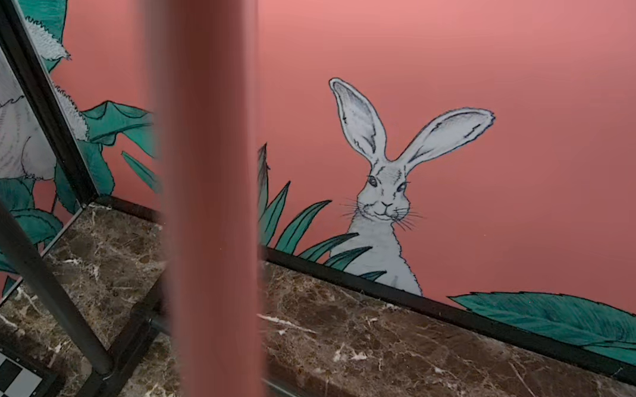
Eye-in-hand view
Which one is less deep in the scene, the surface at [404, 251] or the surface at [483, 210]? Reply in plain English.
The surface at [483, 210] is in front.
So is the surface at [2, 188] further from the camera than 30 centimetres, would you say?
Yep
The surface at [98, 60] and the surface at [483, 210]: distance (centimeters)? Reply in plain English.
My estimate is 52.9 centimetres.
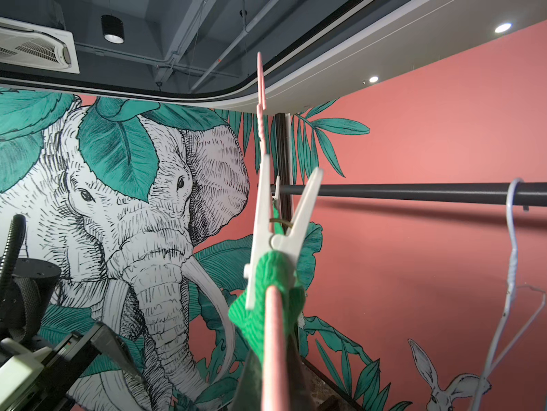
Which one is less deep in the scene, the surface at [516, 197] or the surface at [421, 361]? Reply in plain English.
The surface at [516, 197] is in front.
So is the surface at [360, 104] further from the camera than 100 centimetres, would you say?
Nope
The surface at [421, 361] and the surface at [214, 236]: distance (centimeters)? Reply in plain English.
My estimate is 67.3 centimetres.
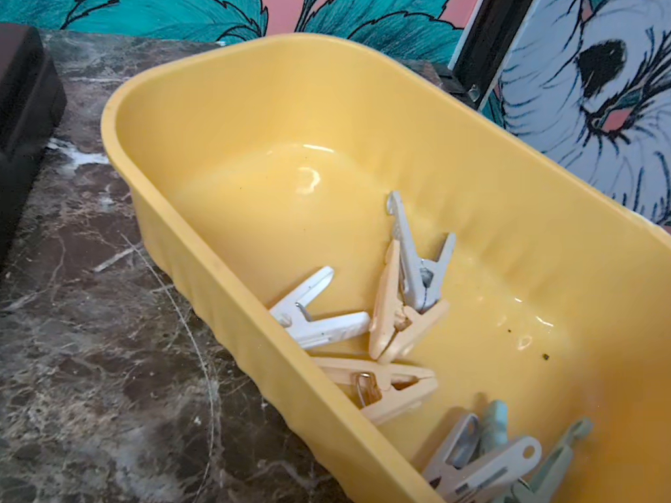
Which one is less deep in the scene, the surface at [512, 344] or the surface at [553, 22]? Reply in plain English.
The surface at [512, 344] is in front.
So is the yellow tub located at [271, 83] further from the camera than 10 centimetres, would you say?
Yep
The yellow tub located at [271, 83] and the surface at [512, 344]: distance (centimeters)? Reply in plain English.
My estimate is 18.1 centimetres.
